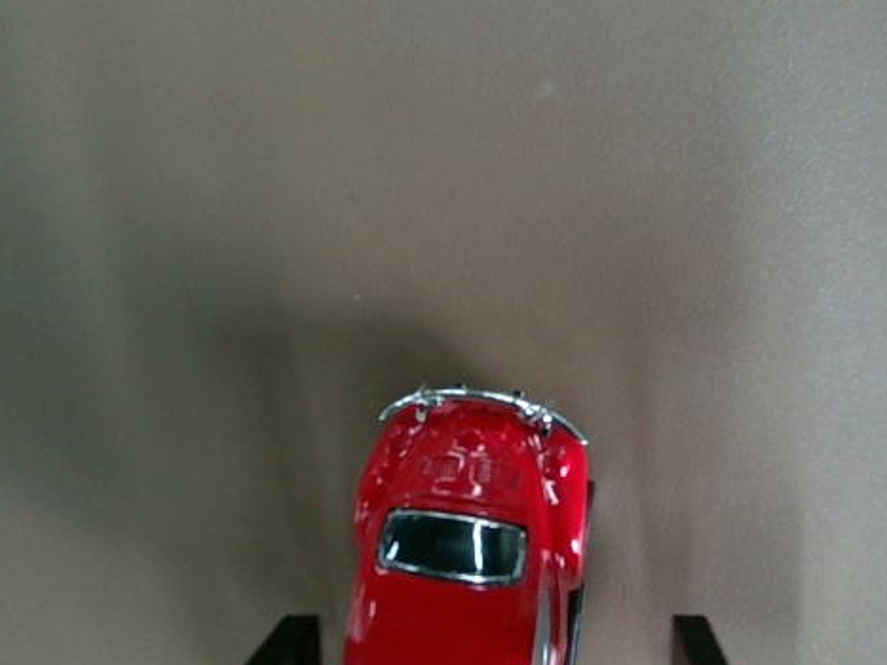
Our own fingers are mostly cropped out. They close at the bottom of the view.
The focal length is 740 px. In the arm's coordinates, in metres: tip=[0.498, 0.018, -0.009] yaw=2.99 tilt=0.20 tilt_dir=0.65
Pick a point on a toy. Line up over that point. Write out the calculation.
Toy: at (460, 622)
Going straight down, the gripper lands at: (495, 641)
Gap right in the picture ≈ 0.003 m
Gap up in the picture ≈ 0.029 m
Picture right, in the arm's axes = (cos(yaw), sin(yaw)) = (cos(2.99), sin(2.99)) = (-0.989, 0.151)
Picture up, in the arm's axes = (-sin(yaw), cos(yaw)) = (-0.151, -0.989)
Move = gap right × picture right + gap up × picture up = 0.003 × (-0.989, 0.151) + 0.029 × (-0.151, -0.989) = (-0.007, -0.028) m
New position = tip + move = (0.498, 0.018) + (-0.007, -0.028) = (0.491, -0.010) m
Distance to move = √((-0.007)² + (-0.028)²) = 0.029 m
Lined up before moving (within 0.02 m)? 0.029 ≥ 0.02, so no
